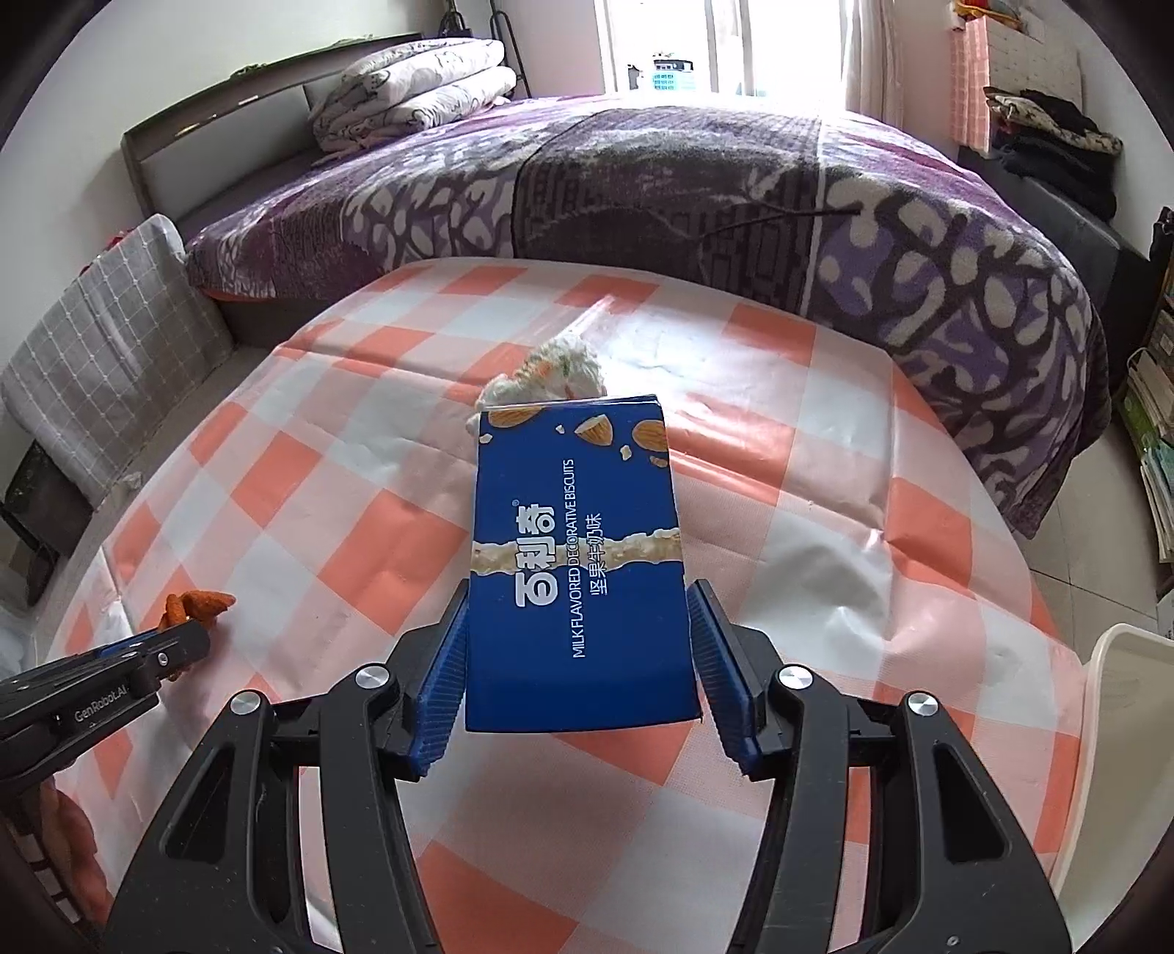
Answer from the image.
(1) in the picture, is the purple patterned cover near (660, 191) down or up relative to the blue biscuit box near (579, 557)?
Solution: up
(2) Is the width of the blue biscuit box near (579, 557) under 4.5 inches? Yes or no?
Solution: yes
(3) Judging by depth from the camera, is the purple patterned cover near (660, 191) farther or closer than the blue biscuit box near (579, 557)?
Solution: farther
